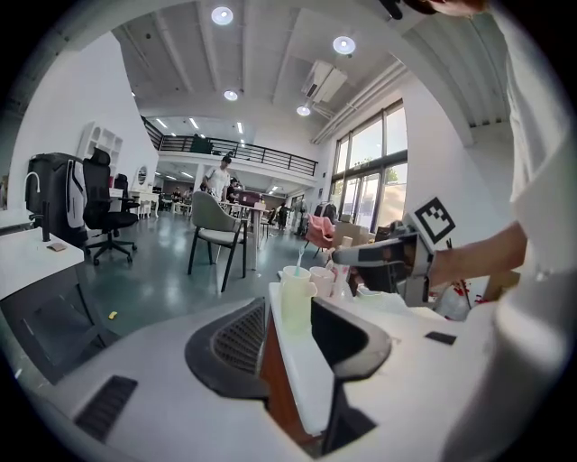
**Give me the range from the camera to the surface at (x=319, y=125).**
Close to 5.91 m.

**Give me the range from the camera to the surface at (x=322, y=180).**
Close to 5.82 m.

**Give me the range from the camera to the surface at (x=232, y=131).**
Close to 5.93 m.

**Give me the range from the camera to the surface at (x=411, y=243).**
Close to 0.15 m.

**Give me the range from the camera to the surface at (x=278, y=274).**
Close to 1.65 m.

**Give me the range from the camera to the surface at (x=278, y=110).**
Close to 5.32 m.

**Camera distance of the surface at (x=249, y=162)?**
Its depth is about 5.59 m.

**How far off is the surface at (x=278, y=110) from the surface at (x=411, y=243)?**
Best guess: 7.81 m.

